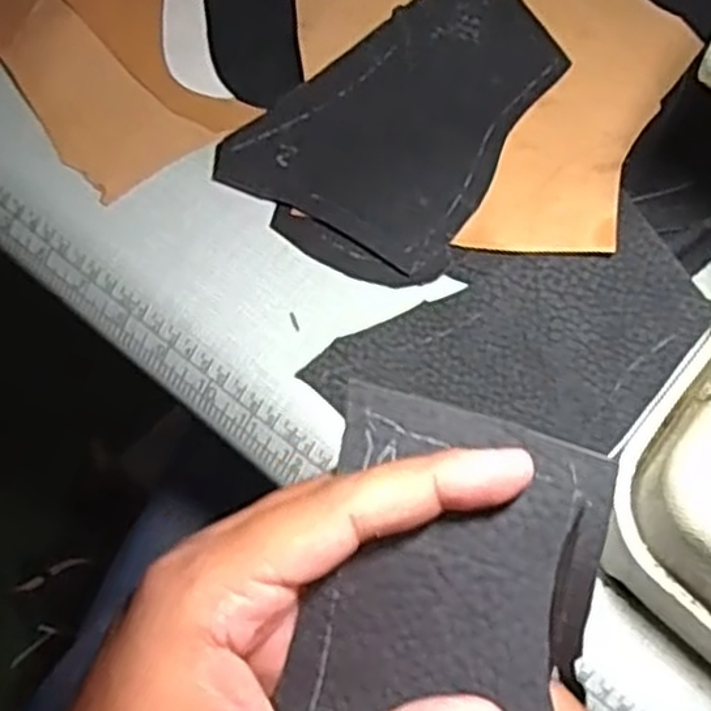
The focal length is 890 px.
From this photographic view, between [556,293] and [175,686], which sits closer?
[175,686]

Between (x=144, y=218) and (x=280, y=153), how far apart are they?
71 mm

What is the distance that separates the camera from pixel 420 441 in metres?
0.248

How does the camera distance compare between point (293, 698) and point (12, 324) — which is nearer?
point (293, 698)

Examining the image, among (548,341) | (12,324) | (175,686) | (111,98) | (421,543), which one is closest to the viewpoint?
(175,686)

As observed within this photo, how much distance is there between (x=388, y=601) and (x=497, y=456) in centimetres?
5.3

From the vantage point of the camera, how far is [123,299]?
421 millimetres

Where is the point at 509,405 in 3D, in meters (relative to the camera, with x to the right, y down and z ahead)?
(0.069, 0.022, 0.392)

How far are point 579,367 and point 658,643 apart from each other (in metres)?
0.121

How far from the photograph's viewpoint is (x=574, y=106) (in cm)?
42.3

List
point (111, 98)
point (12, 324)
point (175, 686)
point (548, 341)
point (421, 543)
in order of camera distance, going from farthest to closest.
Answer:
point (12, 324)
point (111, 98)
point (548, 341)
point (421, 543)
point (175, 686)

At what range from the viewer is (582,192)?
405 millimetres

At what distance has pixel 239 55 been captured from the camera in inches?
17.47

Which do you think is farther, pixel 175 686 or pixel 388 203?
pixel 388 203

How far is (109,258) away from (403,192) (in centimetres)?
14.0

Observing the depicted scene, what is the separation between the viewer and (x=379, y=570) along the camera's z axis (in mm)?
249

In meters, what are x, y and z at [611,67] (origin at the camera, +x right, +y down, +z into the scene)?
(0.126, -0.141, 0.428)

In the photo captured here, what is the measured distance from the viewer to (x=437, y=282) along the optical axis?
41.3 centimetres

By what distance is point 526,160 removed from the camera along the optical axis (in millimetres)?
416

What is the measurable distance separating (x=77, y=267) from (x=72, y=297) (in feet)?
0.051

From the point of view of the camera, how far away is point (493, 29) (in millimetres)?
433

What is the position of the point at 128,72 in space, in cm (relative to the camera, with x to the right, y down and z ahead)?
(-10.9, -13.8, 44.3)

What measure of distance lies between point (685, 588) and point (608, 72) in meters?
0.250
